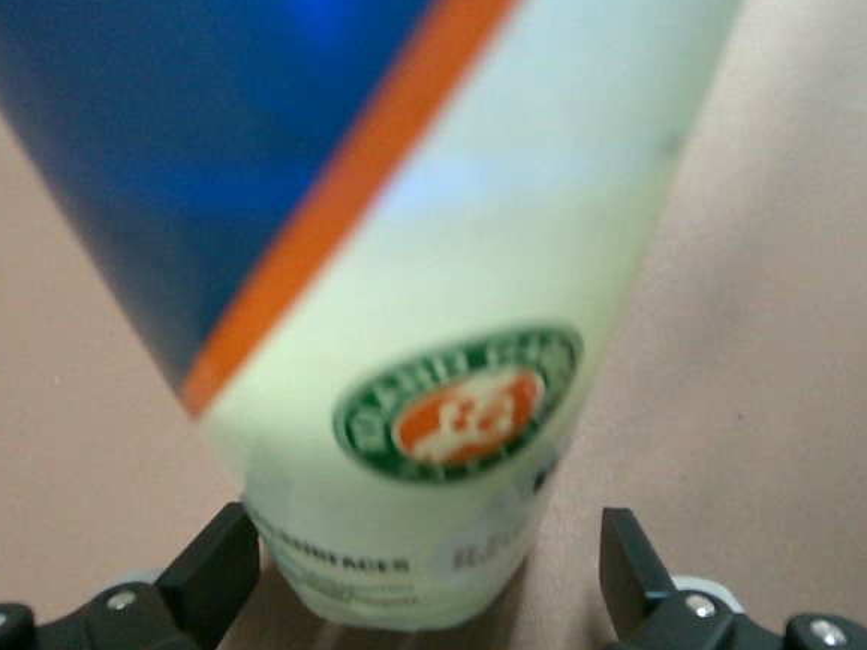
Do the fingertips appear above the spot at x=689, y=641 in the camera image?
yes

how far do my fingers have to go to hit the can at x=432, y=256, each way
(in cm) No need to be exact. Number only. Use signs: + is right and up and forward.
[1, 8, -9]

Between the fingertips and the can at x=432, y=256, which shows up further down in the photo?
the fingertips

